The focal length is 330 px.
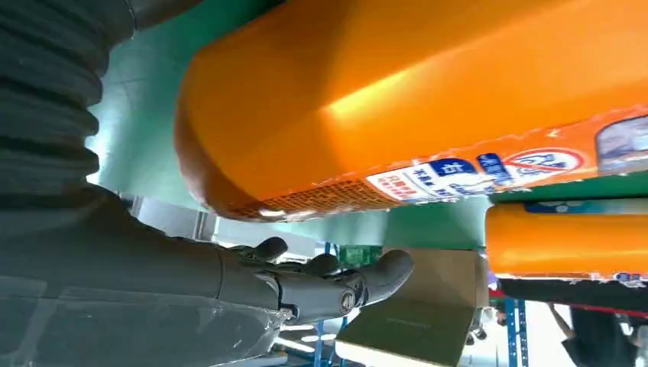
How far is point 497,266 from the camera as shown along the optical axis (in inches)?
13.07

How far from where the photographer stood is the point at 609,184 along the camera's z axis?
0.268 metres

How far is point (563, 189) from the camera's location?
290mm

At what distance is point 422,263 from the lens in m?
0.719

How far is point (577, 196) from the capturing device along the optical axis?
30.7 cm

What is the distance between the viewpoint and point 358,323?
629mm

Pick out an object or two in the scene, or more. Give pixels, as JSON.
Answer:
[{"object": "bottle", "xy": [428, 100]}]
